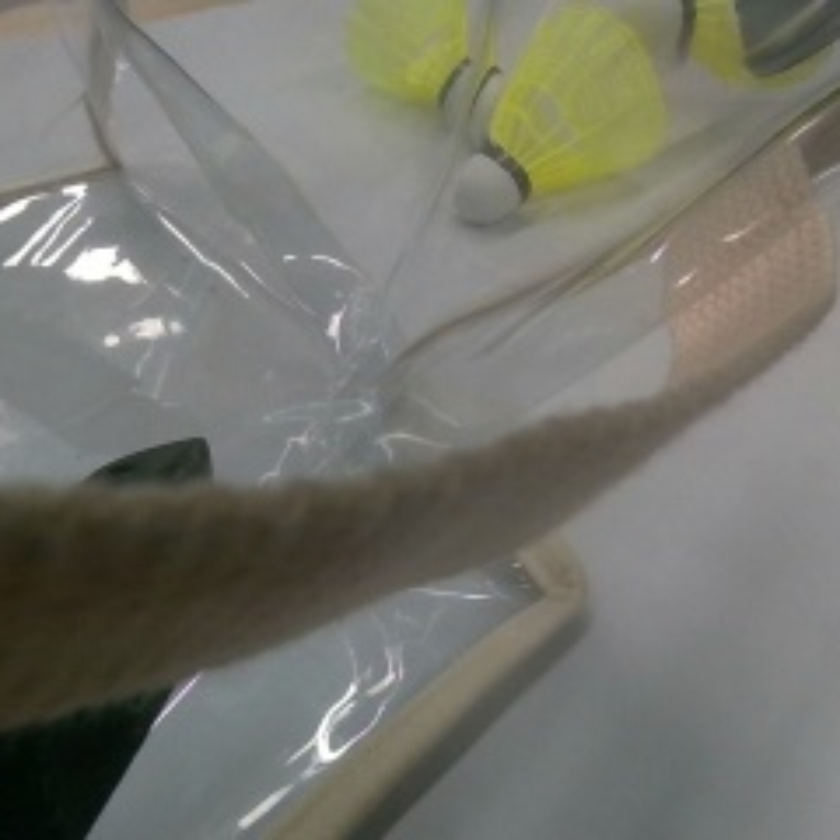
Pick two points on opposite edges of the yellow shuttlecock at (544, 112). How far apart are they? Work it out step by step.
Physical size ≈ 5.0 cm
Endpoints: (522, 56), (572, 183)
Size in the image = √((572 − 522)² + (183 − 56)²) = 136 px
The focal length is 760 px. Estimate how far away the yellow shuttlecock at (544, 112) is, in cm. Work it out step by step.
Depth = focal length × physical size / size in the image = 760 × 5.0 / 136 = 27.9 cm
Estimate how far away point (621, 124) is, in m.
0.282
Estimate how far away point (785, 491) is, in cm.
21.0
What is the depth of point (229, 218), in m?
0.273
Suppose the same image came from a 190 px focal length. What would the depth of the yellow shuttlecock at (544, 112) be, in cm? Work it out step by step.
Depth = focal length × physical size / size in the image = 190 × 5.0 / 136 = 7.0 cm
